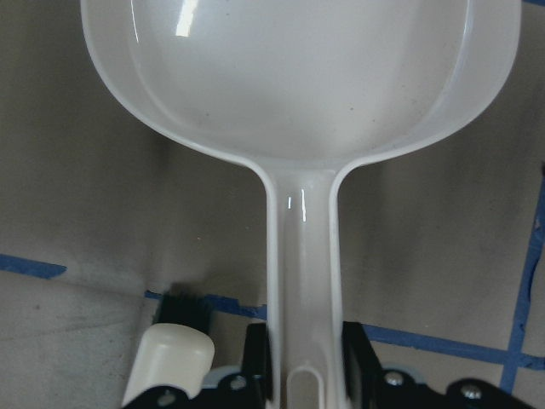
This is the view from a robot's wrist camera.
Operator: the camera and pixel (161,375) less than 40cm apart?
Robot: yes
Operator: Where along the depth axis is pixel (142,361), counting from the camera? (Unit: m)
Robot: 0.194
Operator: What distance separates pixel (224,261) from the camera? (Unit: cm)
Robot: 25.8
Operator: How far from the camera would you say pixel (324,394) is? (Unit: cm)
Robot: 15.1
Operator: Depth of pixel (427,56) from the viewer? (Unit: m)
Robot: 0.236
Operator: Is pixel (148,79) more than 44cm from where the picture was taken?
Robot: no
